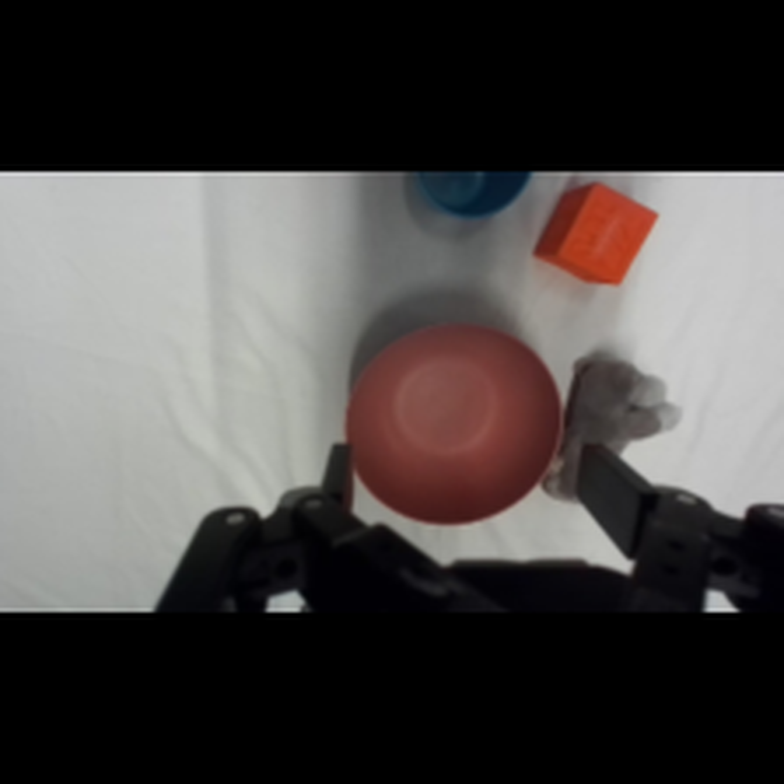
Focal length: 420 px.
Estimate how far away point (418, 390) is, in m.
0.392
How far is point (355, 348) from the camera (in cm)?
38.5
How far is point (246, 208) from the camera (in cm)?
34.8
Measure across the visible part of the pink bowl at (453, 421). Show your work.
Real size ≈ 17.6 cm
Edges: (348, 423), (561, 423)
Apparent size = 561 - 348 = 213 px
